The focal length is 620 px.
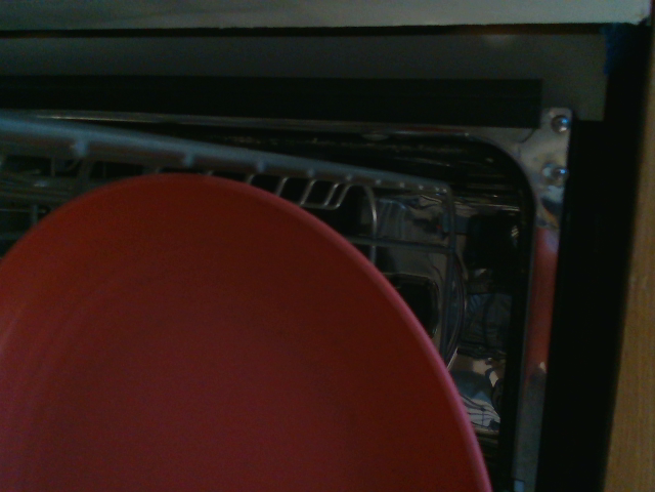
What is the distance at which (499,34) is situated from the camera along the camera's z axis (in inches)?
12.84

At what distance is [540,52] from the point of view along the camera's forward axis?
12.61 inches

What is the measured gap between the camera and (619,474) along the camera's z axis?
11.88 inches

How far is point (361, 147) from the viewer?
0.38 metres

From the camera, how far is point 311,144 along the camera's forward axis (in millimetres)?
397

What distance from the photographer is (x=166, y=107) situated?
1.334 ft

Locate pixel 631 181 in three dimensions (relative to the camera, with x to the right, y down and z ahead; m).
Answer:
(0.142, -0.027, 0.294)

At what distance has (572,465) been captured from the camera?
329 mm

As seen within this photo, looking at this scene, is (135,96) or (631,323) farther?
(135,96)

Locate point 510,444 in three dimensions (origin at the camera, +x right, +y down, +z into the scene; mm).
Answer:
(101, 113, 347)

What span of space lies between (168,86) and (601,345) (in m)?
0.30

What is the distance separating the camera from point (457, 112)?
0.33 m

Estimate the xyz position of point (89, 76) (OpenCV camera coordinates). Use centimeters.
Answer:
(-16.4, -11.2, 43.0)

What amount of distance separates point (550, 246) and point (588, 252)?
0.75 inches

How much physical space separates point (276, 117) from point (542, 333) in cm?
19.8

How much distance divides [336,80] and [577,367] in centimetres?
20.7

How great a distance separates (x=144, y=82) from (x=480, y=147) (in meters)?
0.22

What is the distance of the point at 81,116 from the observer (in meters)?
0.43

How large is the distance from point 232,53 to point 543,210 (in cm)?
20.7

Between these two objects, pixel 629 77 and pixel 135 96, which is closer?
pixel 629 77
